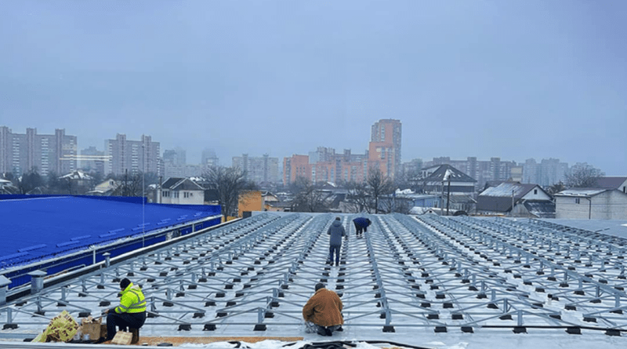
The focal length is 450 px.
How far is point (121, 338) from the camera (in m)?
6.863
